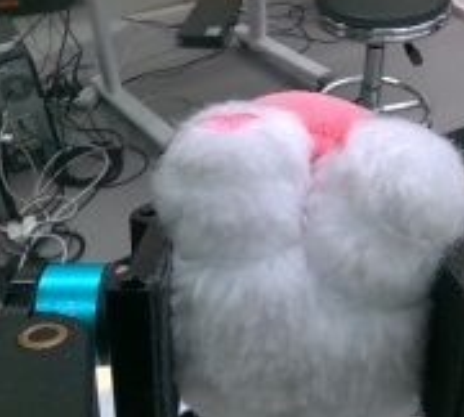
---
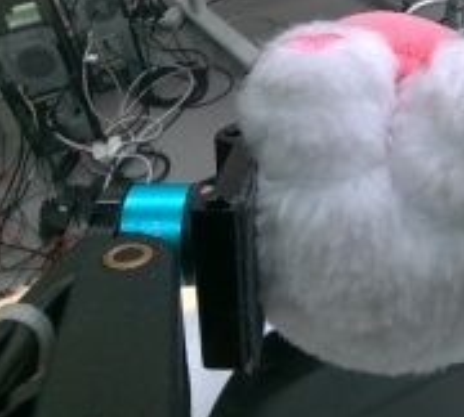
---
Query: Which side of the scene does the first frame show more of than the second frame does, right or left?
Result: right
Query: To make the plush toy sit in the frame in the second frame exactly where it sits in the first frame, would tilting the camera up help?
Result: yes
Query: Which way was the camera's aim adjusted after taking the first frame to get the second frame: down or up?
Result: down
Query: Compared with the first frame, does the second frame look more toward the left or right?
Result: left
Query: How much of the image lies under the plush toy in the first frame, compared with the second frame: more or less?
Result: less
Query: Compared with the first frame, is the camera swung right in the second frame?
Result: no
